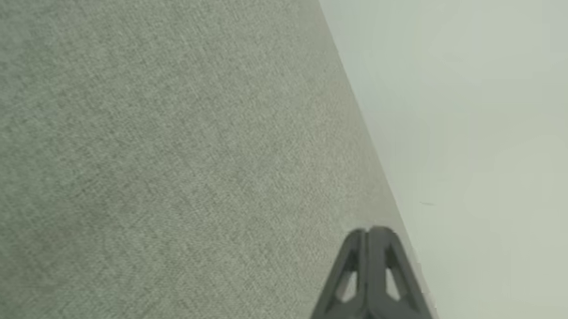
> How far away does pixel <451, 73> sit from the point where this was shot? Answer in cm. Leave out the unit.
57.1
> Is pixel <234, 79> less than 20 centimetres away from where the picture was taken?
no
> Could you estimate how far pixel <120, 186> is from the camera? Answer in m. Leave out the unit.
0.179
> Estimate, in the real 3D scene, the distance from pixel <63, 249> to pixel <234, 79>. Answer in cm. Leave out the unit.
14.6
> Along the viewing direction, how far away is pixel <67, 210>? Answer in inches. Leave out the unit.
6.3
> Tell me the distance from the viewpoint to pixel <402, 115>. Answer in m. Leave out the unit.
0.607
